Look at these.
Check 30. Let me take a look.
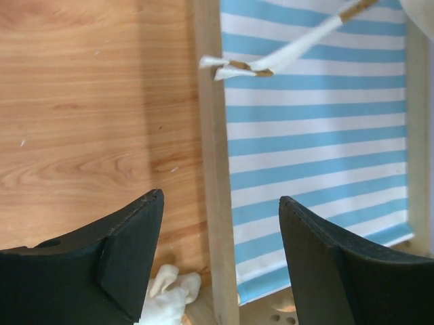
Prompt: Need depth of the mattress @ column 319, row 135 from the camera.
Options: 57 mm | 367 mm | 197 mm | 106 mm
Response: 367 mm

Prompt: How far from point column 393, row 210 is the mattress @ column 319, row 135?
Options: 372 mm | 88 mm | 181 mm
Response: 181 mm

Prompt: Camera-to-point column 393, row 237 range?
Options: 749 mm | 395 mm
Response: 395 mm

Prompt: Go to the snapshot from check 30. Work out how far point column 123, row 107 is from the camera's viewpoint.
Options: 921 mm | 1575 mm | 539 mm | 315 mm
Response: 315 mm

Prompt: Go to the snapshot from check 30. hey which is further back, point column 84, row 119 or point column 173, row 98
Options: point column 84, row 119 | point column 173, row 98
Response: point column 173, row 98

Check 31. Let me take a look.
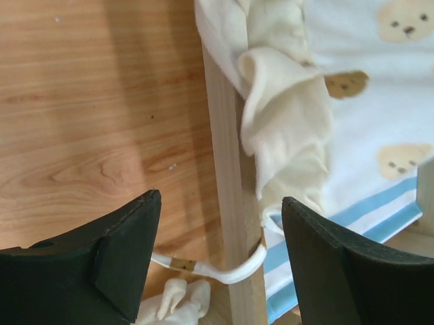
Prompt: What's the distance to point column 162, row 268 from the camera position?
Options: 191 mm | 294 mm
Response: 294 mm

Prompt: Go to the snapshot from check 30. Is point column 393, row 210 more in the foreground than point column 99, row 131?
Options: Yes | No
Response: No

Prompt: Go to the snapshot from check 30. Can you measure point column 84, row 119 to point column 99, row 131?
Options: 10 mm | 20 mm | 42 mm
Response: 20 mm

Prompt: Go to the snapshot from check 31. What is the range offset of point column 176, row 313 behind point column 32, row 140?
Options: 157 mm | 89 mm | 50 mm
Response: 50 mm

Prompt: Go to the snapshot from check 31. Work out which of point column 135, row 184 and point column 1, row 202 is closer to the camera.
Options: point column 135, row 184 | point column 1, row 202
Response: point column 1, row 202

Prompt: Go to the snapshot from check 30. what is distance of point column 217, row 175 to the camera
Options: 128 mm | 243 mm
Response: 243 mm

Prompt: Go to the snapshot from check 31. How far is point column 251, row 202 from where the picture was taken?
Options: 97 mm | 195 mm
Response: 195 mm

